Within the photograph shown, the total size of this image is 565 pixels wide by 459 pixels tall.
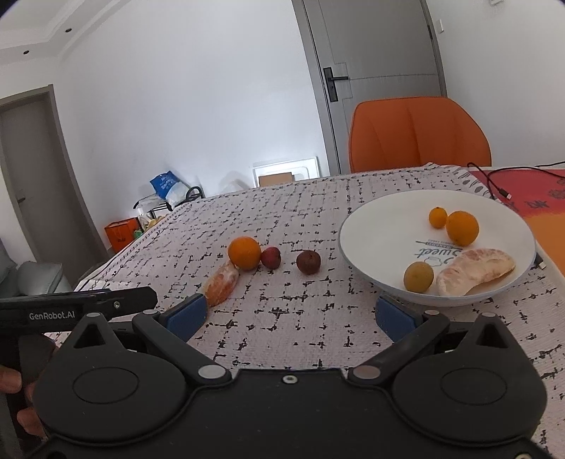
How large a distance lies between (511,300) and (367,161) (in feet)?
1.98

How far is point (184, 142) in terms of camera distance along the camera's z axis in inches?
73.29

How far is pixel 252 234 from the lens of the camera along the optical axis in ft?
1.25

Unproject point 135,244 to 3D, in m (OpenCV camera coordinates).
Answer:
(-0.317, 0.023, 0.476)

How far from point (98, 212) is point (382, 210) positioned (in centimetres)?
298.4

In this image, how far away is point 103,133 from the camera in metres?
1.90

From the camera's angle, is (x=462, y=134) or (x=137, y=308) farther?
(x=462, y=134)

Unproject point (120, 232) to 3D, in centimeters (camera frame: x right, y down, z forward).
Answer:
(-168.1, -0.6, 222.2)

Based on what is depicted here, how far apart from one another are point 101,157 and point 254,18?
1880mm

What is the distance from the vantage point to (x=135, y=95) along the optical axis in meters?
1.70

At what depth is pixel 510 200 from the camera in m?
0.32

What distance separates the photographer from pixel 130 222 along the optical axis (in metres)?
2.14

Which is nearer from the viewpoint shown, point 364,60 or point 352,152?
point 352,152

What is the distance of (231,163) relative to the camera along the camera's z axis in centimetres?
188.7

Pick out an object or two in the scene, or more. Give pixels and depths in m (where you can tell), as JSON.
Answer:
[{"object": "white plate", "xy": [374, 226], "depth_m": 0.294}, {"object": "yellow fruit", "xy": [418, 276], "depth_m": 0.198}, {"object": "peeled segment", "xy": [475, 270], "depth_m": 0.183}, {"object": "cable", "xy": [502, 192]}]

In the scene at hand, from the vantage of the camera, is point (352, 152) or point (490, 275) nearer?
point (490, 275)

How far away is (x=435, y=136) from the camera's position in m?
0.71

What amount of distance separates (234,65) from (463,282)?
6.144 feet
